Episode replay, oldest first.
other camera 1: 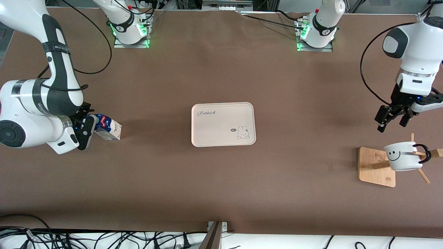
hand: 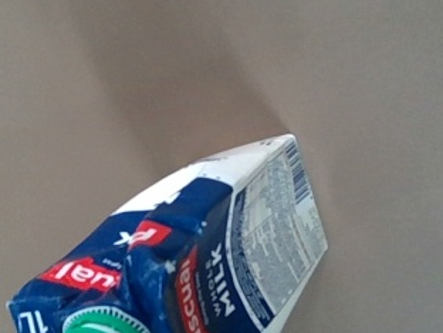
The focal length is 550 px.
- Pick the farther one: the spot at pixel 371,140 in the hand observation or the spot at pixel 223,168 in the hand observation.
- the spot at pixel 371,140 in the hand observation
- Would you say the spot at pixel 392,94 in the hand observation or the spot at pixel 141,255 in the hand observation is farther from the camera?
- the spot at pixel 392,94 in the hand observation
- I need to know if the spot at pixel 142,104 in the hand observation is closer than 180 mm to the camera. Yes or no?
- no
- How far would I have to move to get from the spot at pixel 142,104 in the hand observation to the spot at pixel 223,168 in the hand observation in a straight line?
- roughly 119 mm
